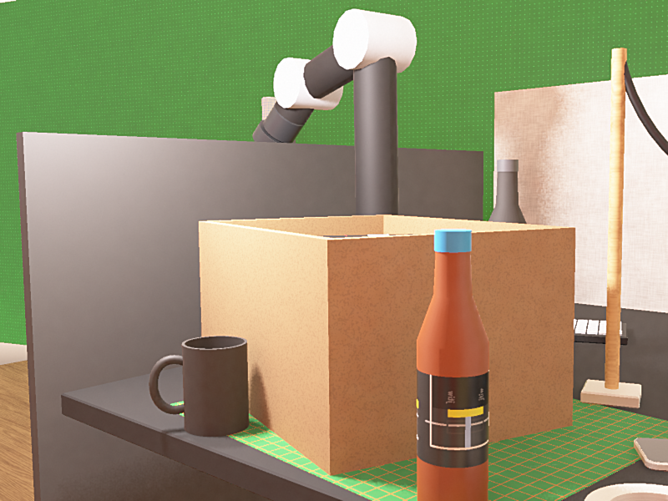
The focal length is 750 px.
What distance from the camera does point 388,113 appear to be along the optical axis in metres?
1.20

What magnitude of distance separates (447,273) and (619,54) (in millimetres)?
442

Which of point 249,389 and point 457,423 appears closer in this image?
point 457,423

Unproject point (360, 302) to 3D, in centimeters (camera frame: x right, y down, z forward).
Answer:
(2.4, 4.9, 69.7)

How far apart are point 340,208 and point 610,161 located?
63.1 cm

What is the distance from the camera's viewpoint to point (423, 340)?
0.61 metres

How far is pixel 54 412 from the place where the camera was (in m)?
1.03

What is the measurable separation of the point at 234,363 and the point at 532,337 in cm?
32.0

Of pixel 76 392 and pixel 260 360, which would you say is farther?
pixel 76 392

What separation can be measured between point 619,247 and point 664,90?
0.74 meters

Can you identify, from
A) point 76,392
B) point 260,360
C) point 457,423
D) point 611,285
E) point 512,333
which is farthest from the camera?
point 76,392

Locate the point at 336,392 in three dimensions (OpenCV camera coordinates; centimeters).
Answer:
(0.3, 13.2, 69.3)

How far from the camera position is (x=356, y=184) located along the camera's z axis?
1.23 m

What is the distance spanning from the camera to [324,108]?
145.6 centimetres

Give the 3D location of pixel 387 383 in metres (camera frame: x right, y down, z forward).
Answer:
(0.052, 0.127, 0.718)

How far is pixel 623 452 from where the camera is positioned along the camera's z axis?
74.6 cm

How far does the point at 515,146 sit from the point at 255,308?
1059 mm

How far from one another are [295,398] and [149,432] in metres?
0.20

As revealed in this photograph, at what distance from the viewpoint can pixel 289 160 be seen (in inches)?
52.62

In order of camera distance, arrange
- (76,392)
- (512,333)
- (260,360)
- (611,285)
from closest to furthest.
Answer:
1. (512,333)
2. (260,360)
3. (611,285)
4. (76,392)

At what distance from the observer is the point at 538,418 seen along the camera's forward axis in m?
0.81

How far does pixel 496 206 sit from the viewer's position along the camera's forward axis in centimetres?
106.7

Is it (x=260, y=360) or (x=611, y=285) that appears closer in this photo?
(x=260, y=360)
